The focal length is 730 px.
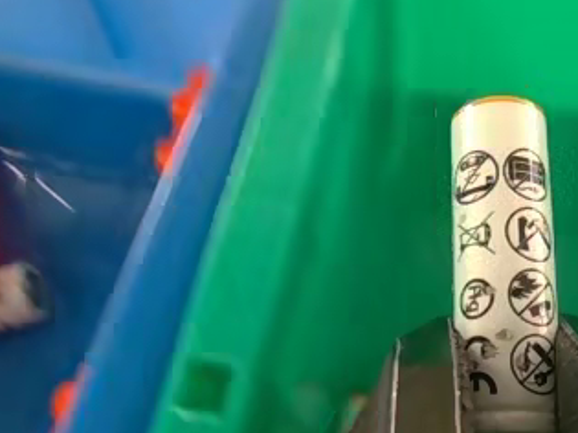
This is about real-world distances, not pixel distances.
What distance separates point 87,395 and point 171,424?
0.02m

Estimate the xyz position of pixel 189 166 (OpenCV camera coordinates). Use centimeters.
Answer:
(-1.8, -0.9, 14.1)

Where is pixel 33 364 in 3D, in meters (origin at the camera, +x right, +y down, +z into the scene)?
(-0.069, 0.041, 0.207)

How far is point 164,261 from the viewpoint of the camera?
0.13 meters

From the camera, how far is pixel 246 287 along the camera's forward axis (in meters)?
0.11

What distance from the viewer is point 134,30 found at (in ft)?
0.70

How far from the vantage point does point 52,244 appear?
228 millimetres

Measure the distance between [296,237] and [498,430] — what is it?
1.91 inches

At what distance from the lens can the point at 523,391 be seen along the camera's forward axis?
0.08 metres

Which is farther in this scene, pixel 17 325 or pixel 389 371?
pixel 17 325

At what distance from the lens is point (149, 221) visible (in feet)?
0.44

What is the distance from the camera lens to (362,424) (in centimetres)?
6.9

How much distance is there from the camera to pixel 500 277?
90 mm

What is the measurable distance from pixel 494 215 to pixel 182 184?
6.4 cm

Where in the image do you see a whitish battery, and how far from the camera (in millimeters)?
(503, 266), 91 millimeters

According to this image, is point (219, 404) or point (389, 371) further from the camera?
point (219, 404)

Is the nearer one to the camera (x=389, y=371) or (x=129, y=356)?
(x=389, y=371)

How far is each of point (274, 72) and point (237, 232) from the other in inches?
1.32
